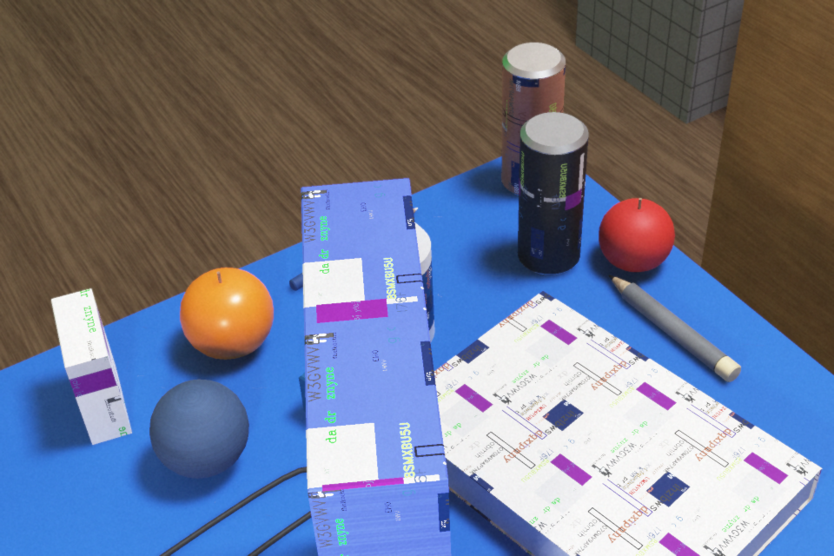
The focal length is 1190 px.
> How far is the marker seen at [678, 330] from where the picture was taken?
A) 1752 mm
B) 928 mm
B
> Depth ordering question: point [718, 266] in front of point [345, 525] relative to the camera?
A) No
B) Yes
A
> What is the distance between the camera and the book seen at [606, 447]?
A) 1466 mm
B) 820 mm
B
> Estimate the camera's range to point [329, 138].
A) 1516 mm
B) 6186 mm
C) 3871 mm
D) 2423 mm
D
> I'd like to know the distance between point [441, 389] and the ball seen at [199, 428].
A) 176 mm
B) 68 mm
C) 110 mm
A
